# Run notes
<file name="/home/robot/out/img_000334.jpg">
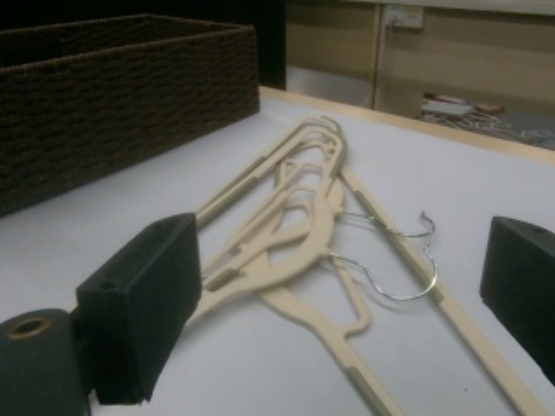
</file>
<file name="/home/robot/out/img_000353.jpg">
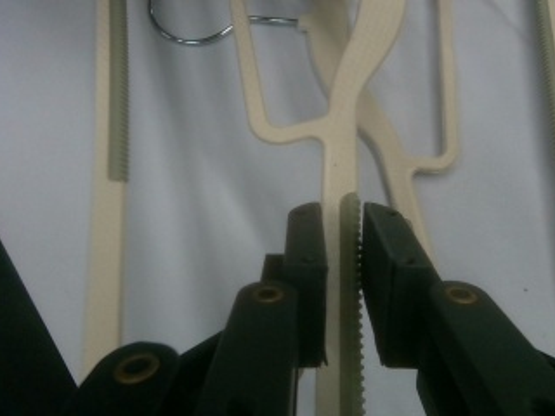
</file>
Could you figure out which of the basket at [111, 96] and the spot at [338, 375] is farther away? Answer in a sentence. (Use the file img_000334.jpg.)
The more distant is the basket at [111, 96].
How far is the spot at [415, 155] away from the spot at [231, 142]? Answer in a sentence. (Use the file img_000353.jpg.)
It's about 8.6 centimetres.
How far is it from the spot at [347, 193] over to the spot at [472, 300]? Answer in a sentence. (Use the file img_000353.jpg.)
It's about 4.1 centimetres.
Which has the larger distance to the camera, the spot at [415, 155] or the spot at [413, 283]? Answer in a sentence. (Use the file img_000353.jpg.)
My answer is the spot at [415, 155].
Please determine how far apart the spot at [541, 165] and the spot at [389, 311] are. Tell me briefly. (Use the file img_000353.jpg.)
Approximately 15.0 centimetres.
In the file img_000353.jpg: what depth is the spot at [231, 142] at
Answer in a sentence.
The depth is 17.8 centimetres.
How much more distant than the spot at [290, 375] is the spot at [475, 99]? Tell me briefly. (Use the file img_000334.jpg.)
Estimated 135.7 centimetres.
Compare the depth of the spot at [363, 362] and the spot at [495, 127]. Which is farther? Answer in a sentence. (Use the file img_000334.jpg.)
It would be the spot at [495, 127].
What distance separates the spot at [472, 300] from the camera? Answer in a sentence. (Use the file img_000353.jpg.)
I'd say 6.4 centimetres.
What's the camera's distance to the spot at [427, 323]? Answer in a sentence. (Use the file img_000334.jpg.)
It's about 23.6 centimetres away.
